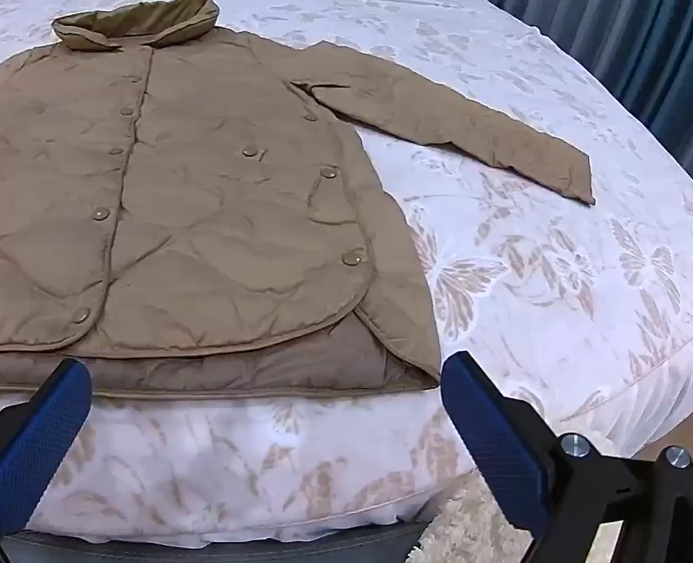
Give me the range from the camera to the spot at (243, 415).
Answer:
The depth is 24.7 centimeters.
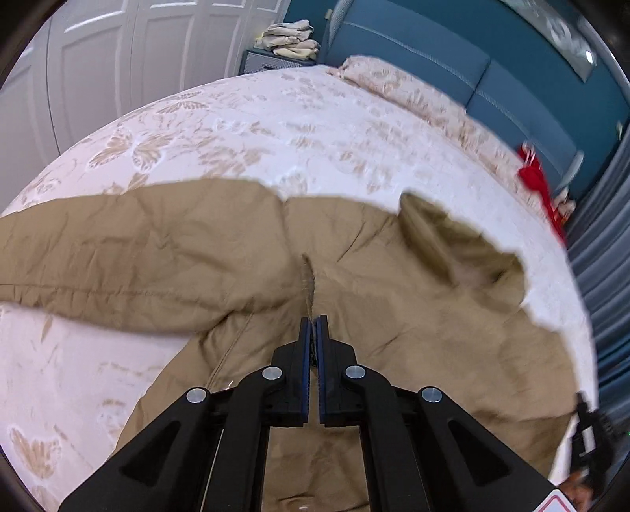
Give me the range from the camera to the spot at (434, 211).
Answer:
The depth is 29.7 centimeters.
